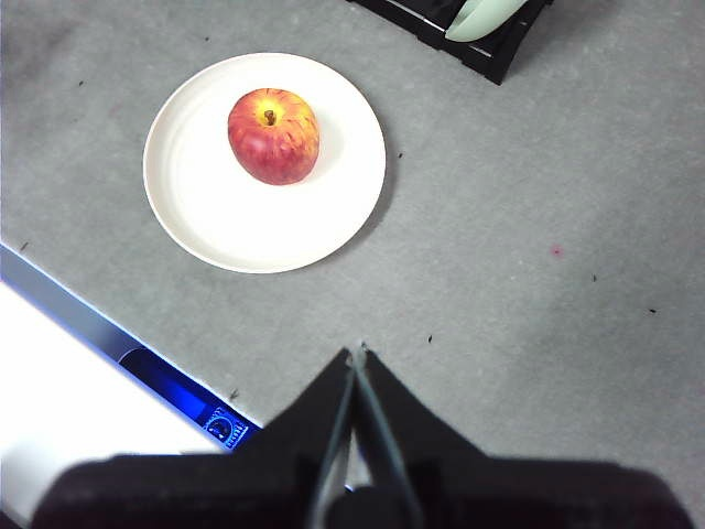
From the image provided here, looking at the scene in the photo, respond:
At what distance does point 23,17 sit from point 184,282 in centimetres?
31.2

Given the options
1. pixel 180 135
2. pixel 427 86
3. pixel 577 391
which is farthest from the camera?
pixel 427 86

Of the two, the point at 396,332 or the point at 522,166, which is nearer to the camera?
the point at 396,332

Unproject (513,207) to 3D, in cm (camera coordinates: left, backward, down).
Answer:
(-13.4, -43.6, -4.8)

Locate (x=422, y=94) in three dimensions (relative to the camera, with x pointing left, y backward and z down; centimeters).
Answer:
(-5.7, -46.2, -15.7)

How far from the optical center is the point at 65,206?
1.402 ft

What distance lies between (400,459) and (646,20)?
56.2 centimetres

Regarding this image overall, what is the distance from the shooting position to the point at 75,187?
1.416 ft

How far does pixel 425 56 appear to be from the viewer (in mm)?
471

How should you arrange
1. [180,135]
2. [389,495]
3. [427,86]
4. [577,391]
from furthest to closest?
1. [427,86]
2. [180,135]
3. [577,391]
4. [389,495]

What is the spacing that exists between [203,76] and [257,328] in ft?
0.733

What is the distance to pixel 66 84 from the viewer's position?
1.492 ft

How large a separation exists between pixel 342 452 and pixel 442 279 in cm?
33.7

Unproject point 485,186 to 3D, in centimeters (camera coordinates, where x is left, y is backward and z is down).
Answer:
(-11.0, -44.0, -6.8)

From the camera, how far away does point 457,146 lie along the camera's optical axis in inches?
17.70

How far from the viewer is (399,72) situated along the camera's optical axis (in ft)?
1.532

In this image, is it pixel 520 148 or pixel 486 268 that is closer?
pixel 486 268

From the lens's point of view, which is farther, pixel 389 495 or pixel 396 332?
pixel 396 332

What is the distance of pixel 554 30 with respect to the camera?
1.574ft

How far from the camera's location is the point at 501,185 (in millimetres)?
441

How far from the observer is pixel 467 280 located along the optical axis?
0.420 m

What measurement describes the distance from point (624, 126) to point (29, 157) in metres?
0.532

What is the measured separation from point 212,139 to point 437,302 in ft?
0.796
